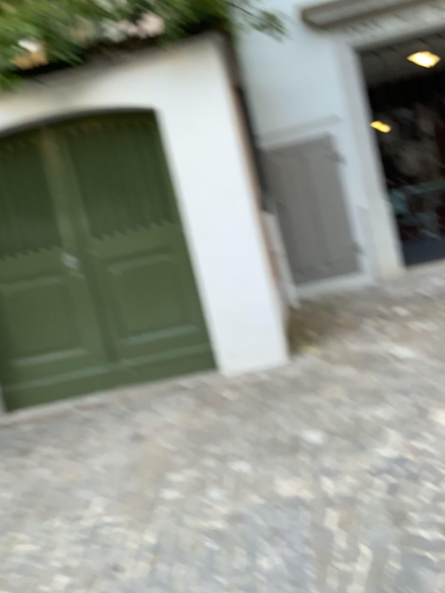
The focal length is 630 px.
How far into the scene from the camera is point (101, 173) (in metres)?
4.23

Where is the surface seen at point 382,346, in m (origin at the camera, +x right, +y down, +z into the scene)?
(0.94, 0.29, 3.71)

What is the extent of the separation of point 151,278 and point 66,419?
107 centimetres

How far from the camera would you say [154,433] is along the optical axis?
3379 mm

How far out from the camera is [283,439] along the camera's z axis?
9.61 feet

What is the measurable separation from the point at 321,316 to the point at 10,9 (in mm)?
2848

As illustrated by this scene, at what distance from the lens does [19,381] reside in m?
4.47

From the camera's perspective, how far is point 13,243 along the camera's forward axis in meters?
4.35

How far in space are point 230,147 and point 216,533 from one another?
7.88 feet

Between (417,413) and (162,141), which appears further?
(162,141)

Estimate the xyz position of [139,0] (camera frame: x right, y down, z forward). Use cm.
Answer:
(-49, -173, 366)

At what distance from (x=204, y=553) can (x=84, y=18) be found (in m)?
3.07

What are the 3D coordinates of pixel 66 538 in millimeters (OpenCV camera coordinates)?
(-633, 985, 2601)

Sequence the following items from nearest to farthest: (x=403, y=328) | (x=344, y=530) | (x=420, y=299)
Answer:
(x=344, y=530) → (x=403, y=328) → (x=420, y=299)

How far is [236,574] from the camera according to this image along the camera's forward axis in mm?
2132

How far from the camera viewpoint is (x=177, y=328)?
4333 millimetres

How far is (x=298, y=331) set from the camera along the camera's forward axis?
4411 millimetres

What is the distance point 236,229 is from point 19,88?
5.35 feet

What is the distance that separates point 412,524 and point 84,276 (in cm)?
285

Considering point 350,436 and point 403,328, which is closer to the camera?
point 350,436

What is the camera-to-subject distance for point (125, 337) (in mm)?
4383

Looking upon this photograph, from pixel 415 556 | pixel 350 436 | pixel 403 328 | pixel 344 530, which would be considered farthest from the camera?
pixel 403 328

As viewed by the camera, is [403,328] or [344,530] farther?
[403,328]
